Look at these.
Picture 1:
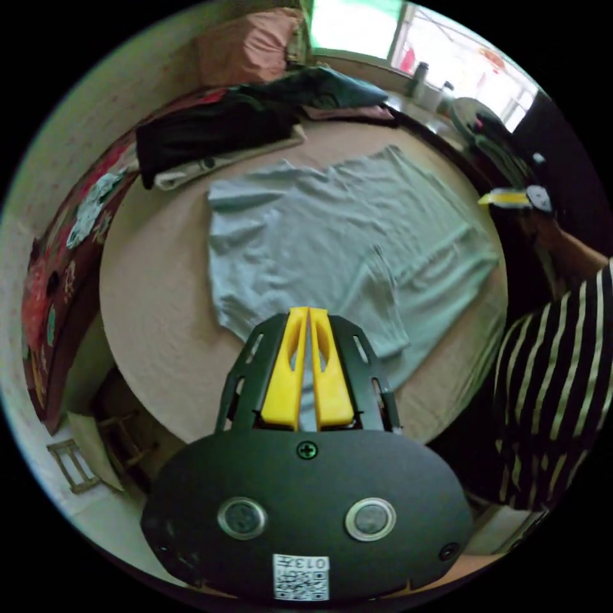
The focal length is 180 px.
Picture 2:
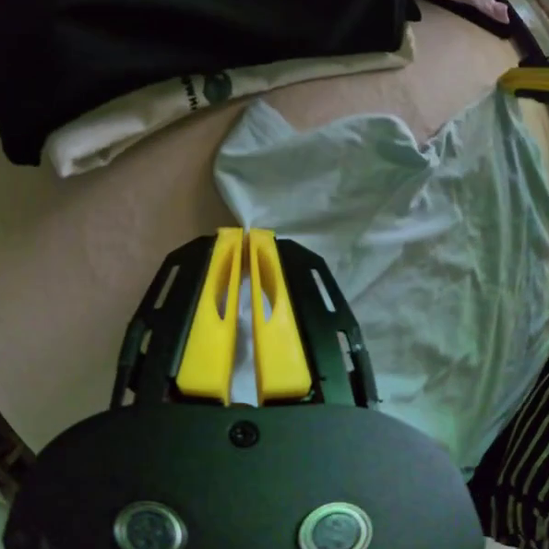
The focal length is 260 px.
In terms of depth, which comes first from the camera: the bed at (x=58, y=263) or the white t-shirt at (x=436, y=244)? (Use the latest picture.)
bed
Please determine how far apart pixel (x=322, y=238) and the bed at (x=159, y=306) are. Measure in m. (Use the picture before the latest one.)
0.254
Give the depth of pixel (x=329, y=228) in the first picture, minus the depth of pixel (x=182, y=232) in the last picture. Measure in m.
0.076
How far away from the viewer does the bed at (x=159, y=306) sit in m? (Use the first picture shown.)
0.204
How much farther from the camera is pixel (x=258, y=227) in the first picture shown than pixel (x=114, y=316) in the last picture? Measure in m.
0.069
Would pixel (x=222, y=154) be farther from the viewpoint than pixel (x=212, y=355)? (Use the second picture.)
yes
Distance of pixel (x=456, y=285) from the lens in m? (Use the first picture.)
0.239
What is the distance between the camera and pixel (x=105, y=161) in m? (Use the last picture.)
0.124
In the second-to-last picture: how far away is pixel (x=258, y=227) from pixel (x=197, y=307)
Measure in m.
0.138
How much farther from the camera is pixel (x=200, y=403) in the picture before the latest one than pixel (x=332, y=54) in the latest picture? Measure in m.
0.034
